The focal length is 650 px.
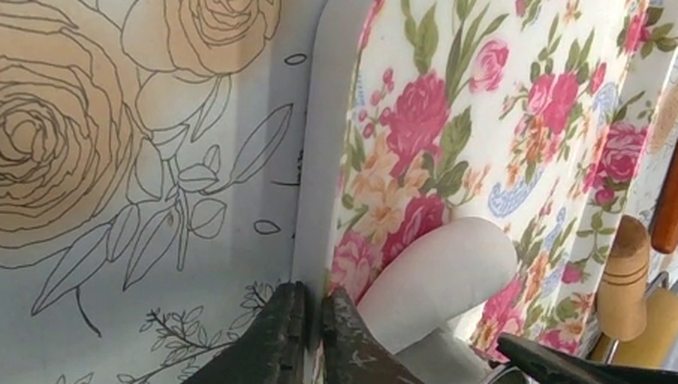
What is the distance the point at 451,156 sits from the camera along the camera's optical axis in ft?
0.619

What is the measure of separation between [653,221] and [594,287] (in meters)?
0.147

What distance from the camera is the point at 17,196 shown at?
9.6 cm

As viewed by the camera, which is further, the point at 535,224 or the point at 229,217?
the point at 535,224

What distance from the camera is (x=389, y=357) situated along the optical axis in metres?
0.098

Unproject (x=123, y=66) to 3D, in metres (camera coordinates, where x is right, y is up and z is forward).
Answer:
(-0.035, 0.020, 0.102)

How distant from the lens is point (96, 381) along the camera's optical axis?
121 mm

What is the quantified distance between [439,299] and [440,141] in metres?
0.046

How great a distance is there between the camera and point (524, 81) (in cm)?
20.7

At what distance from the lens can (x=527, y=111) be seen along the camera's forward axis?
218 millimetres

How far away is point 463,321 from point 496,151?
0.186ft

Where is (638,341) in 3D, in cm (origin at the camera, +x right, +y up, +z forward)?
(20.7, -10.4, 44.5)

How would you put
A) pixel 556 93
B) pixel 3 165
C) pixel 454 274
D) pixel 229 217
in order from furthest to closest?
pixel 556 93
pixel 454 274
pixel 229 217
pixel 3 165

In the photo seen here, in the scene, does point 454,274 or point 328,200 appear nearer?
point 328,200

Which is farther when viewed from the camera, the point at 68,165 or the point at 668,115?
the point at 668,115

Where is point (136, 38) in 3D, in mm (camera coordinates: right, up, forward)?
(-32, 24, 102)

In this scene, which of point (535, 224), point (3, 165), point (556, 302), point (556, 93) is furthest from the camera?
point (556, 302)

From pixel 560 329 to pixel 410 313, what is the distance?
0.184 meters

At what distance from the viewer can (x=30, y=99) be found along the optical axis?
0.304ft

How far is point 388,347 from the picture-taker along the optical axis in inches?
7.38

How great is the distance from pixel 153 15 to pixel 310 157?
0.048m

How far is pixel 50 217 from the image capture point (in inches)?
4.00
